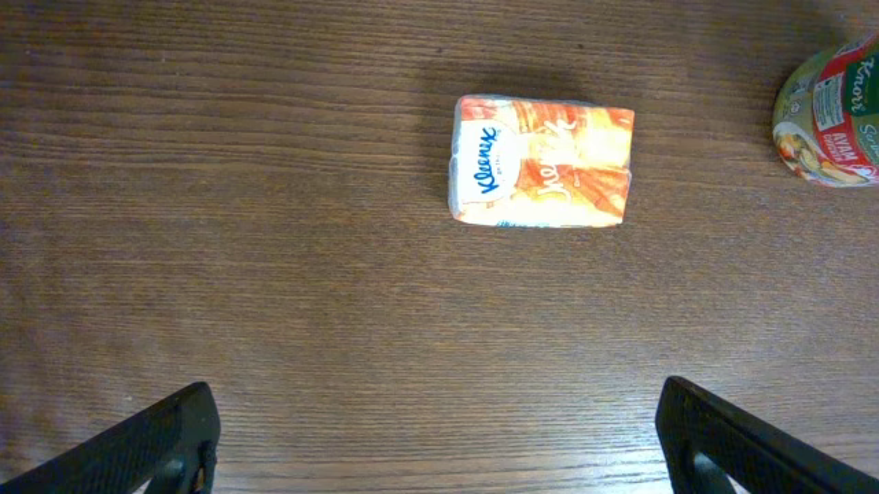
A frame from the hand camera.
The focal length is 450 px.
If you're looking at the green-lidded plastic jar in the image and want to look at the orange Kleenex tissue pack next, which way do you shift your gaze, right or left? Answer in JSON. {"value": "left"}
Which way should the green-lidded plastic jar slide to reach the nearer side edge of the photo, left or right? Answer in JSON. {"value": "right"}
